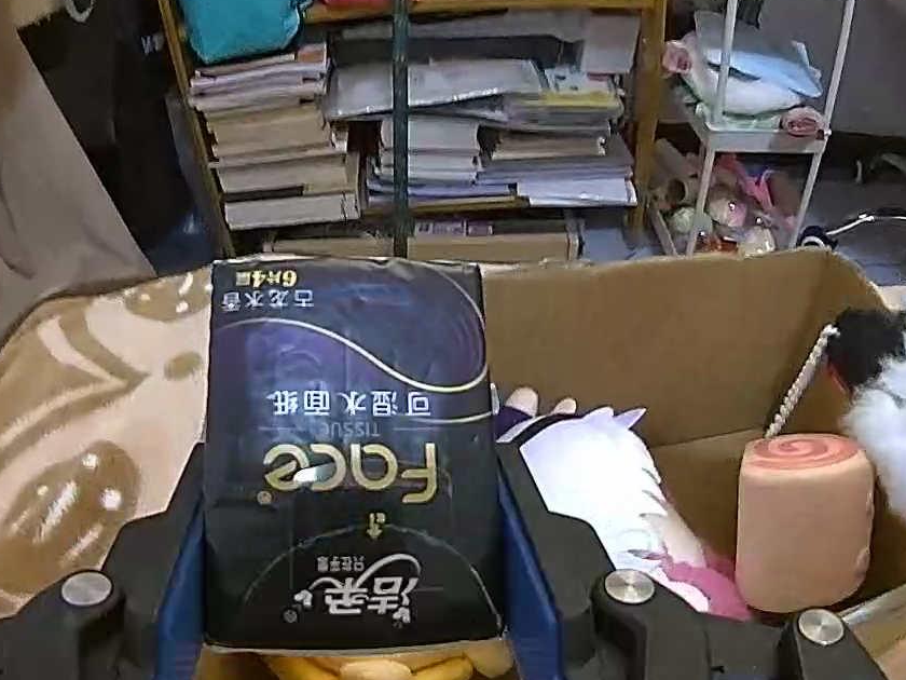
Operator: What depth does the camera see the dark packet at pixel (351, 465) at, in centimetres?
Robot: 9.7 cm.
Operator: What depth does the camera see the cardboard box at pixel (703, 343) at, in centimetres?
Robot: 24.4 cm.
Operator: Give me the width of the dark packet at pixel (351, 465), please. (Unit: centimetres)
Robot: 4.5 cm.
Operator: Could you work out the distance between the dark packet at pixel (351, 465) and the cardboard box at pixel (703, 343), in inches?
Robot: 8.0 in.
